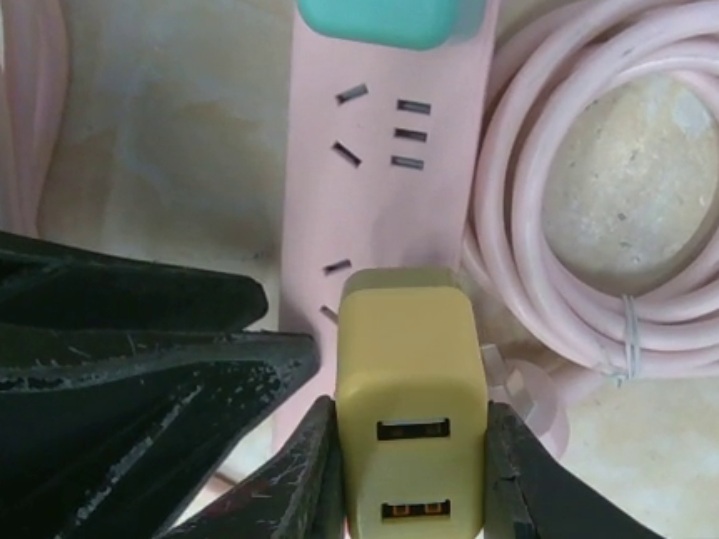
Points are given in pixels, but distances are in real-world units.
Based on this photo, what's the distance between the spot at pixel column 406, row 167 and the spot at pixel column 149, row 516? -> 9.7 cm
Based on this photo, what's the distance between the spot at pixel column 207, row 129 and the spot at pixel column 169, row 151? -> 1.3 cm
Based on this photo, what's the distance between the spot at pixel column 584, row 404 and the spot at pixel column 671, row 404? -> 2.8 cm
What's the distance to the spot at pixel column 584, row 404 from the camera position? -> 22.1 cm
Need the closer of the spot at pixel column 169, row 151 and the spot at pixel column 406, row 167 to the camera. -> The spot at pixel column 406, row 167
